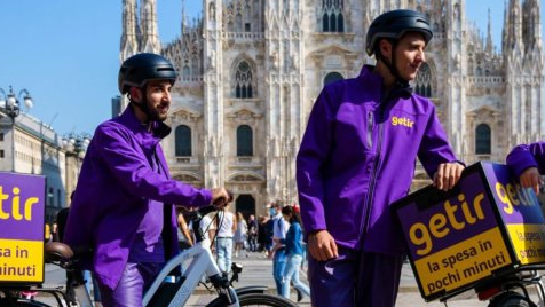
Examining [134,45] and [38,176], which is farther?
[134,45]

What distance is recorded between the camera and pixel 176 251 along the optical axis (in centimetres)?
382

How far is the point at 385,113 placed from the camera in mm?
3253

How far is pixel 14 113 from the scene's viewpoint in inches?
1000

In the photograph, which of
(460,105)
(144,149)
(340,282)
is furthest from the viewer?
(460,105)

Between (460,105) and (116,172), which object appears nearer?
(116,172)

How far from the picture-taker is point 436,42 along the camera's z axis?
4585 centimetres

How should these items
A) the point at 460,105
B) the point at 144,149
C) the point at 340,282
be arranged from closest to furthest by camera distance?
the point at 340,282, the point at 144,149, the point at 460,105

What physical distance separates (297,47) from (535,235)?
140 feet

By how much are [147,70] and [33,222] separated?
0.77m

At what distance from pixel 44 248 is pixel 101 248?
291 millimetres

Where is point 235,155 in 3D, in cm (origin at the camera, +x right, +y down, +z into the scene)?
(-189, 9, 4641)

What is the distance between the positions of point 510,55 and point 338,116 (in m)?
44.2

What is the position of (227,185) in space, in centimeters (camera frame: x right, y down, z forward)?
(-224, 157, 4522)

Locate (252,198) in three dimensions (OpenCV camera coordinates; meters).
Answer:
(-1.02, 2.30, 46.28)

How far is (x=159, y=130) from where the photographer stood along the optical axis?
3.79 metres

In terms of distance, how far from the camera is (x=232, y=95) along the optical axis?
4639 centimetres

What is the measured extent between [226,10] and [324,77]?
19.9 feet

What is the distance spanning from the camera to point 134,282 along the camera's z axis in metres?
3.51

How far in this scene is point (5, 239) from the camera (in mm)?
3651

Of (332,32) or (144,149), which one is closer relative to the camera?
(144,149)

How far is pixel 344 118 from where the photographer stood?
10.5 ft

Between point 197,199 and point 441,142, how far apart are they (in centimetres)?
97
